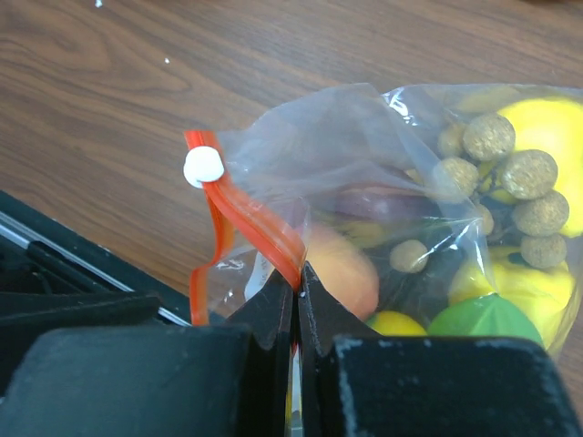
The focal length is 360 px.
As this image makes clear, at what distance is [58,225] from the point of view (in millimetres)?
370

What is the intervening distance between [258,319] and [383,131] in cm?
19.6

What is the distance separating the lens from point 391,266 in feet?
0.79

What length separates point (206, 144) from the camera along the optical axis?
5.68 inches

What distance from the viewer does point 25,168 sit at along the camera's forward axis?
0.37 meters

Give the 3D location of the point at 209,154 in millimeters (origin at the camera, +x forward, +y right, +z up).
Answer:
(141, -35, 27)

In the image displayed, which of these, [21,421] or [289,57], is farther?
[289,57]

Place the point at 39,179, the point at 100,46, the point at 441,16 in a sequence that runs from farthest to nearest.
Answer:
the point at 39,179
the point at 100,46
the point at 441,16

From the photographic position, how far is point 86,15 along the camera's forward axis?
33.0cm

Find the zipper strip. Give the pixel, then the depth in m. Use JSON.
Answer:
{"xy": [265, 228], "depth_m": 0.116}

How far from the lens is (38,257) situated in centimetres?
37.2

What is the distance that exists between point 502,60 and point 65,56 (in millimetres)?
385

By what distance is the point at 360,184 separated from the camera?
246 mm

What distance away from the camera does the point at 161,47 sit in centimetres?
31.7

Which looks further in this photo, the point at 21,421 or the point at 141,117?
the point at 141,117

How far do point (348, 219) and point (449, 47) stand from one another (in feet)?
0.50

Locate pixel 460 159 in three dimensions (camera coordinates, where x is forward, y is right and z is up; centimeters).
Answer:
(22.3, 10.1, 4.0)
